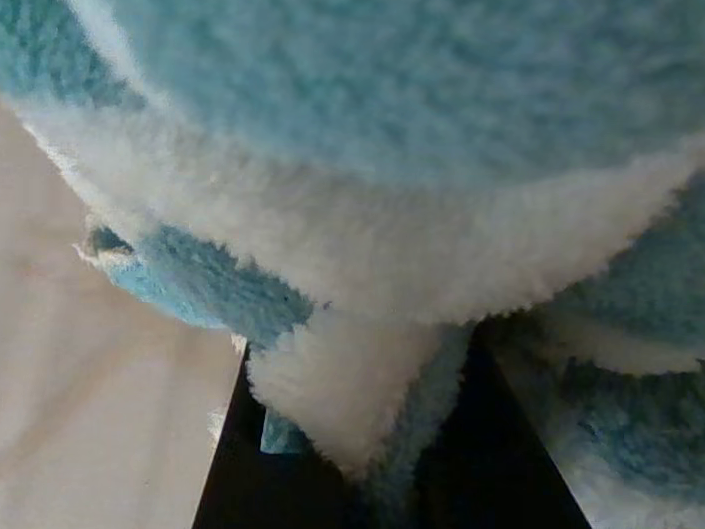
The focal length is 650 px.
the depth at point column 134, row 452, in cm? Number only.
15.5
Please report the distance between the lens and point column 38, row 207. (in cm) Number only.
14.9
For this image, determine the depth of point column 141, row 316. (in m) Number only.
0.150
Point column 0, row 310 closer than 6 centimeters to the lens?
No
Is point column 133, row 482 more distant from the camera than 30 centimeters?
No
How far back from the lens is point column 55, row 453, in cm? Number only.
15.8
